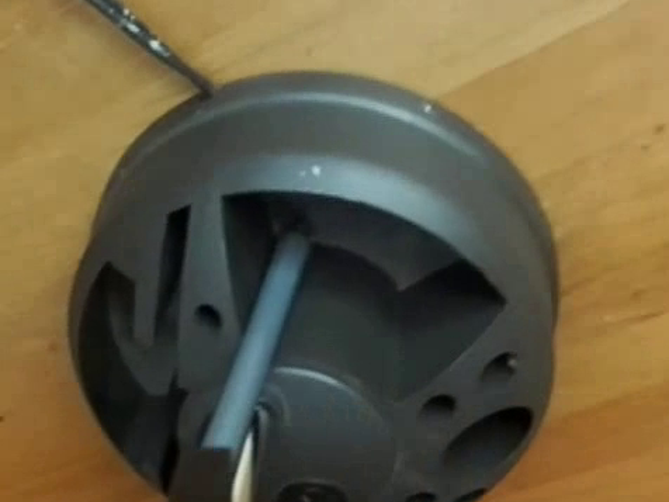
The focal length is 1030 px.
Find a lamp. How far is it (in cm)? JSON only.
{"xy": [339, 428], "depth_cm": 30.8}
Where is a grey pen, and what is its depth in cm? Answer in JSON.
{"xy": [264, 336], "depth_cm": 29.0}
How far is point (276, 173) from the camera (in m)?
0.298
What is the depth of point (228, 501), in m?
0.140
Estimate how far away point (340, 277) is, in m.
0.332
